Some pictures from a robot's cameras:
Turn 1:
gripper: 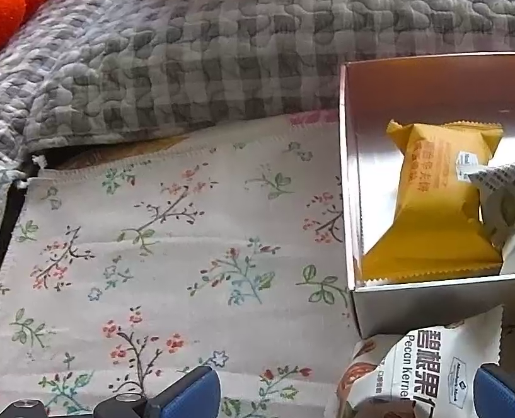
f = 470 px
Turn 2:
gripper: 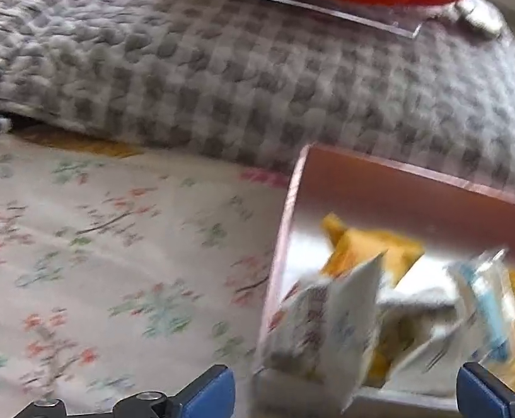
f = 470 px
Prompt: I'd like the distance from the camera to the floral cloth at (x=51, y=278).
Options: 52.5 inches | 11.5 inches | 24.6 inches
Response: 11.5 inches

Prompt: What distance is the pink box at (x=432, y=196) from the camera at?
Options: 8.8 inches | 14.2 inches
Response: 14.2 inches

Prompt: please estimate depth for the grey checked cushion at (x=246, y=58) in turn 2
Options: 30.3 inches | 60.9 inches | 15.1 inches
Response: 15.1 inches

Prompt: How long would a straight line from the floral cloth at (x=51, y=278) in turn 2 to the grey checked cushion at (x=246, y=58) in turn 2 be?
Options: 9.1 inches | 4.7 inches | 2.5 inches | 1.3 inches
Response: 9.1 inches

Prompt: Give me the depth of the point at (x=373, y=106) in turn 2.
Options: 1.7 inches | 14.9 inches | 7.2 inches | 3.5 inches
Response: 14.9 inches

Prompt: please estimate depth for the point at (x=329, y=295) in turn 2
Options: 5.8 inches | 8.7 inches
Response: 8.7 inches

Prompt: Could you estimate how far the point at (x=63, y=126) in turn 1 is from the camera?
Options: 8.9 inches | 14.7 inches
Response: 14.7 inches

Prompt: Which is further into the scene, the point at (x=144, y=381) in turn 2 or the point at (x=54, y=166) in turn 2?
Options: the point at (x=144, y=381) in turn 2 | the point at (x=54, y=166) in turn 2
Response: the point at (x=54, y=166) in turn 2

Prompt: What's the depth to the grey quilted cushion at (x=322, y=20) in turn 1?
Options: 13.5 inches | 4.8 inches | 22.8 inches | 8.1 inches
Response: 13.5 inches

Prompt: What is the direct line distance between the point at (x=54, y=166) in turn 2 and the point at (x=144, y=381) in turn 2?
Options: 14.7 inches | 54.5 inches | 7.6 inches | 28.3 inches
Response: 7.6 inches

